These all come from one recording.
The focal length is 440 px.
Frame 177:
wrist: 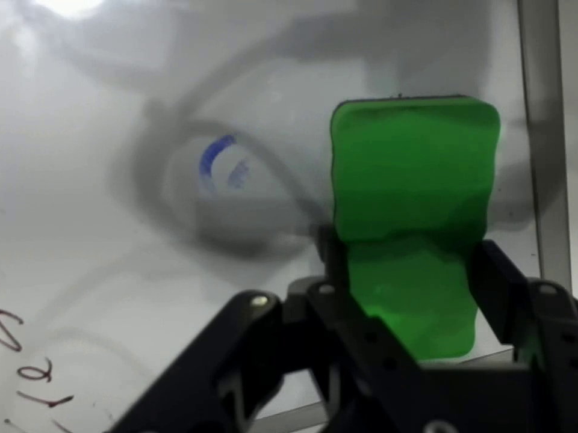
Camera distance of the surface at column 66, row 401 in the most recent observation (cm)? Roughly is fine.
Roughly 21 centimeters from the viewpoint.
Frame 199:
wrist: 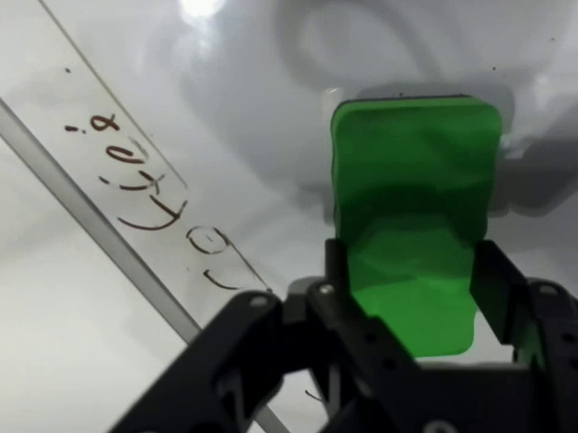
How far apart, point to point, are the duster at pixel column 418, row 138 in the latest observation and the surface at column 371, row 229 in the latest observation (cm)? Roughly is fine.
Close to 4 centimeters.
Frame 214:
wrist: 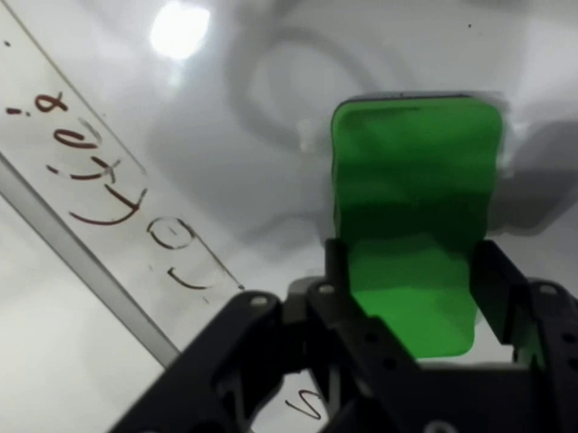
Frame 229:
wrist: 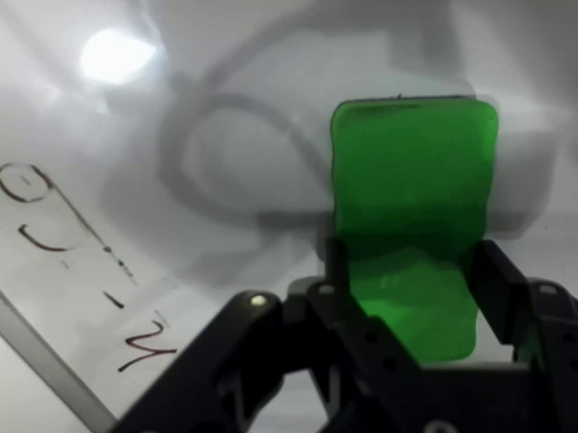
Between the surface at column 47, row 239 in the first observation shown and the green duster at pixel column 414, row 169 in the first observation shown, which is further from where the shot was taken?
The more distant is the surface at column 47, row 239 in the first observation shown.
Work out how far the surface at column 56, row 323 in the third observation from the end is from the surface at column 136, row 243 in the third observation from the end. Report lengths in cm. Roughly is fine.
Best guess: 9 centimeters.
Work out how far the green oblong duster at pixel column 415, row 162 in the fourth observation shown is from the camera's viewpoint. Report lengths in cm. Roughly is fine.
I'd say 15 centimeters.
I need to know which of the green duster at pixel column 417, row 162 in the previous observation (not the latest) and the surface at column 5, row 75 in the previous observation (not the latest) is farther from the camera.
The surface at column 5, row 75 in the previous observation (not the latest) is more distant.
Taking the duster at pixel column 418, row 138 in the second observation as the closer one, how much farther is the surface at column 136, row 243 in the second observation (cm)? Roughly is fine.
Around 8 centimeters, I think.
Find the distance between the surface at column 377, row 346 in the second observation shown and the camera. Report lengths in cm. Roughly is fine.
Its depth is about 9 centimeters.
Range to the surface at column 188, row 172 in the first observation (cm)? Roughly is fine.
About 17 centimeters from the camera.
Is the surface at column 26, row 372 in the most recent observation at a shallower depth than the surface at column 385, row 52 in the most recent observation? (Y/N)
N.
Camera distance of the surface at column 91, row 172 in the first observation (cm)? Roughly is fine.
About 17 centimeters from the camera.
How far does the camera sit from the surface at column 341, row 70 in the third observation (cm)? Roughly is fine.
16 centimeters or so.
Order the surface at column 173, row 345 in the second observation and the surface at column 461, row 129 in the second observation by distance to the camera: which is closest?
Looks like the surface at column 461, row 129 in the second observation.
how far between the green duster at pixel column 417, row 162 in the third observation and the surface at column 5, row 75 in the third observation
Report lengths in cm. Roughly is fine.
About 16 centimeters, straight-line.
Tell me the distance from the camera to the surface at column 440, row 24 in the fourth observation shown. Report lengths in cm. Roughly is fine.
Maybe 15 centimeters.
